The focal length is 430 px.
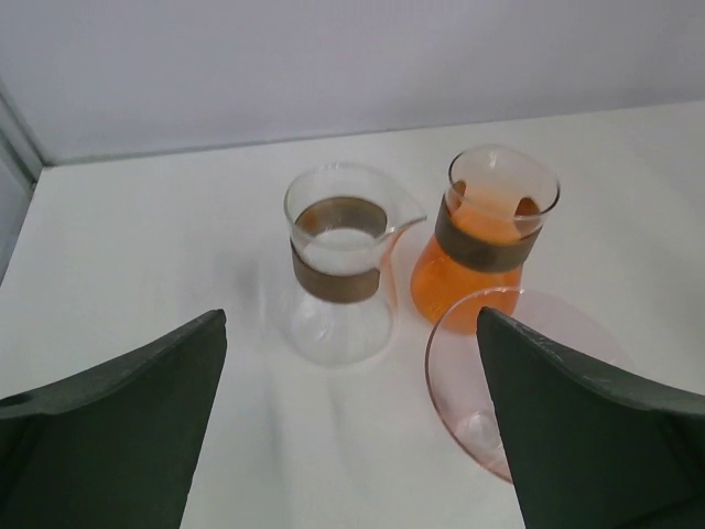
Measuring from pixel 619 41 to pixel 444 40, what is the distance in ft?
0.711

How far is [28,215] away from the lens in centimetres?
41.8

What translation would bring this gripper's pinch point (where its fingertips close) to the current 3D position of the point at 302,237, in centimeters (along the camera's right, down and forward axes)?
(-2.9, -3.5, 9.5)

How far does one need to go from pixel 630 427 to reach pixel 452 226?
9.01 inches

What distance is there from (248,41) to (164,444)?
0.417 m

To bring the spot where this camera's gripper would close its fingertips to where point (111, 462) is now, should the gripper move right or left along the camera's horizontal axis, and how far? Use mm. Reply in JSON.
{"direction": "left", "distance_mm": 44}

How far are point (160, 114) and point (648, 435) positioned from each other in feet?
1.669

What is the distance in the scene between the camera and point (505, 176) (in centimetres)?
31.0

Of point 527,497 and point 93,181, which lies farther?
point 93,181

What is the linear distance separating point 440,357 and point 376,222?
98mm

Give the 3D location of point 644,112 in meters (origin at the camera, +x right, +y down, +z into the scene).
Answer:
(0.390, -0.209, 0.575)

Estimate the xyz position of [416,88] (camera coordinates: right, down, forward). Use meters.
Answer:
(0.070, -0.207, 0.495)

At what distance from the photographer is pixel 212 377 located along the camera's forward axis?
0.135 metres

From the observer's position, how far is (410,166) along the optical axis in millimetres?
483

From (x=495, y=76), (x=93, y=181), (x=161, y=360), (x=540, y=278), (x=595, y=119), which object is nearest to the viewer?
(x=161, y=360)

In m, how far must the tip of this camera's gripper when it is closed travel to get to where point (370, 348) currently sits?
0.197

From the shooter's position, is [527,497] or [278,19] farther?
[278,19]

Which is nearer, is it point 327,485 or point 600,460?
point 600,460

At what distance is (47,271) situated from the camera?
37.6 centimetres

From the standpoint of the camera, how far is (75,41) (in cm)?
38.9

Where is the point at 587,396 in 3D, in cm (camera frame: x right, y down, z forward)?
(4.3, 2.4, 8.0)

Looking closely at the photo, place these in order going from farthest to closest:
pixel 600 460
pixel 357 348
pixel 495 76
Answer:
pixel 495 76 → pixel 357 348 → pixel 600 460

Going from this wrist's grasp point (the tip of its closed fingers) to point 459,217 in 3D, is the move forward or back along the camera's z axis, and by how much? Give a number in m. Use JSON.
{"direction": "forward", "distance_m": 0.132}

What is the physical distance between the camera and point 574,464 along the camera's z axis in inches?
3.33

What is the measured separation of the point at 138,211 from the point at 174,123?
0.374 feet

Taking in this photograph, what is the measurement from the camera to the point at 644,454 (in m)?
0.064

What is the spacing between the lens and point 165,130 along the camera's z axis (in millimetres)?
476
